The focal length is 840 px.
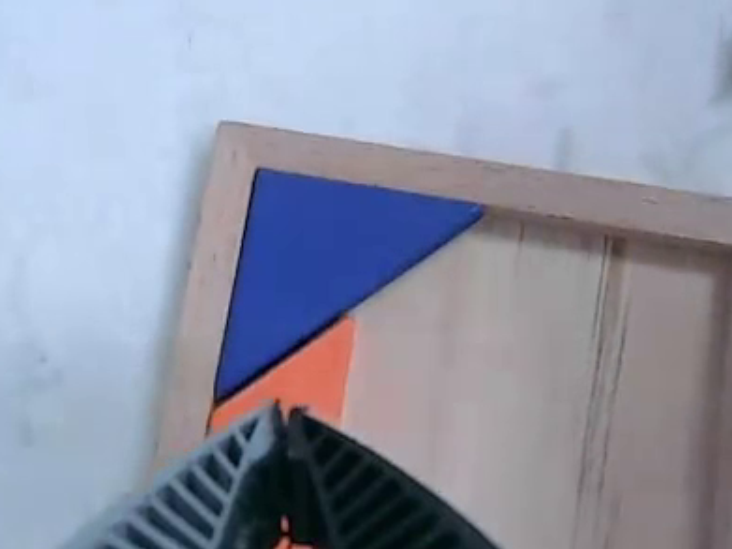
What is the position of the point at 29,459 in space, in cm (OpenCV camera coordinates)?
(-7.0, 3.9, 17.4)

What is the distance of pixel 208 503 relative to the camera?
4.24 inches

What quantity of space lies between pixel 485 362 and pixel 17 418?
0.099 metres

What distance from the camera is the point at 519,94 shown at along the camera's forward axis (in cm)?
19.4

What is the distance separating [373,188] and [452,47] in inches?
1.56

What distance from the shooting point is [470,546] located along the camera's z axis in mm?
98

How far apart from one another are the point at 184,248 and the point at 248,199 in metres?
0.018

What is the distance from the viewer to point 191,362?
17.8cm

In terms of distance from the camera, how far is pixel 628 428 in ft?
0.573

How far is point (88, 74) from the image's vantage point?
0.190 meters

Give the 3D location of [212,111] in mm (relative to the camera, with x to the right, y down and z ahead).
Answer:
(-35, -37, 190)

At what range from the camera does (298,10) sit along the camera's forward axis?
0.194 metres

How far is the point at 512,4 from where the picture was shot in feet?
0.654

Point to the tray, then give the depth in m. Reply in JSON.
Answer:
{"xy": [483, 186], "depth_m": 0.184}

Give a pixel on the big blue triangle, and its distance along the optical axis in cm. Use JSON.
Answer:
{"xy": [324, 255], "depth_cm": 18.2}

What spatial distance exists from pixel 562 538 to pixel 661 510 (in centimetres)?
2.0
